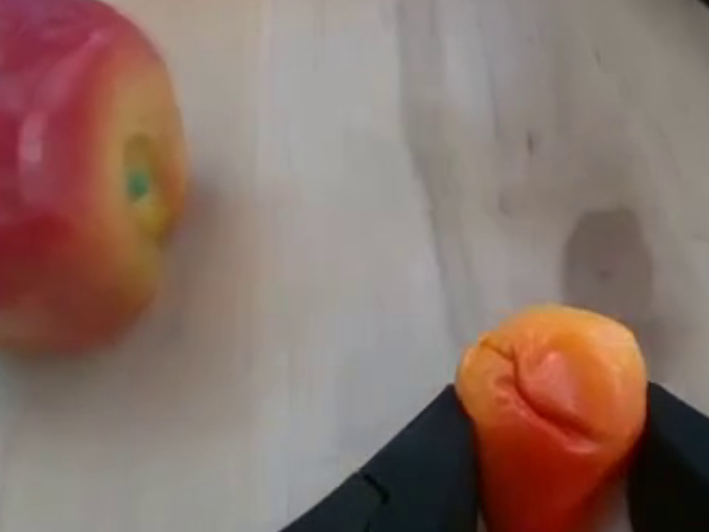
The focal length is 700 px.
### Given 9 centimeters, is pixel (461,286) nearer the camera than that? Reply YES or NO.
NO

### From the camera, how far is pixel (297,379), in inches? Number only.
5.1

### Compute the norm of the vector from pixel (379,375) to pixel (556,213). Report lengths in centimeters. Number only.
4.6

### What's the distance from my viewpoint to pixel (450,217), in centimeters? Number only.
14.0

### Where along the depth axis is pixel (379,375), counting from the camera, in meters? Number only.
0.126

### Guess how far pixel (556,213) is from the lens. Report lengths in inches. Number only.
5.2

